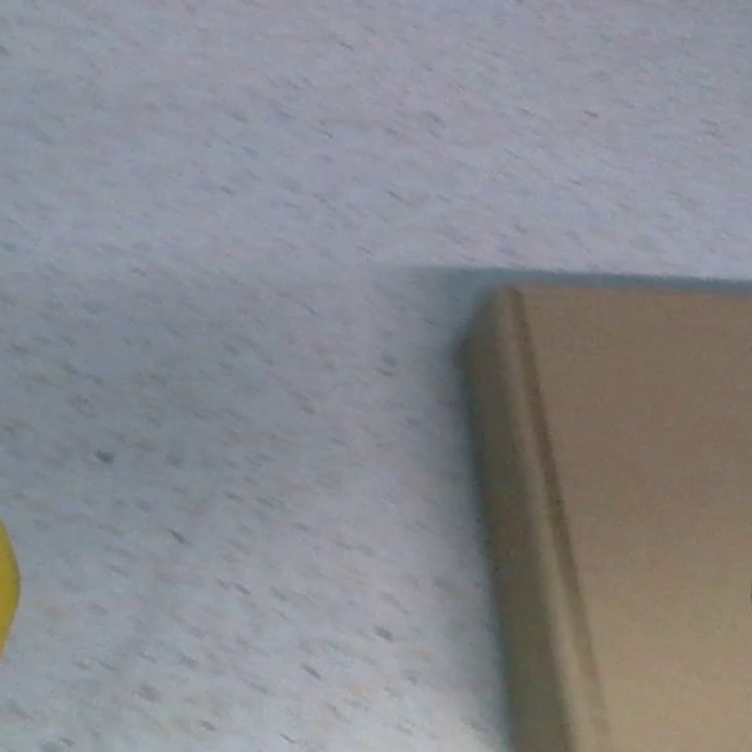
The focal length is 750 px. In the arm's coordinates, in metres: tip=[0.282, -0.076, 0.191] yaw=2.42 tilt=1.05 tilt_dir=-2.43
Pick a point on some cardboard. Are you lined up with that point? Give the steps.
Cardboard: at (660, 426)
Spot straight below the gripper: (257, 679)
Offset right in the image ≈ 0.130 m
Offset up in the image ≈ 0.079 m
Image right, in the arm's axes = (cos(yaw), sin(yaw)) = (cos(2.42), sin(2.42)) = (-0.751, 0.661)
Image up, in the arm's axes = (-sin(yaw), cos(yaw)) = (-0.661, -0.751)
Move = offset right · image right + offset up · image up = 0.130 · (-0.751, 0.661) + 0.079 · (-0.661, -0.751) = (-0.150, 0.027) m
New position = tip + move = (0.282, -0.076) + (-0.150, 0.027) = (0.132, -0.049) m
Length of the move = √((-0.150)² + 0.027²) = 0.152 m
Lined up (within 0.02 m)? 0.152 ≥ 0.02, so no
